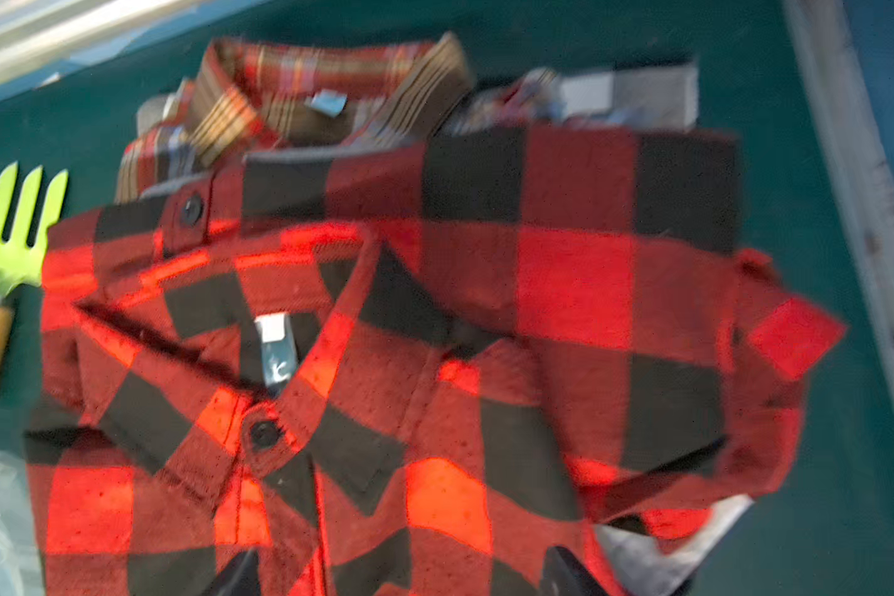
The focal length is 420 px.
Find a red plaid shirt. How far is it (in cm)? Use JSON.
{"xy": [556, 364], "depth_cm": 16.4}
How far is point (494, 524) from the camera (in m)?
0.17
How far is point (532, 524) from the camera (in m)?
0.16
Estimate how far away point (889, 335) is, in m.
0.23
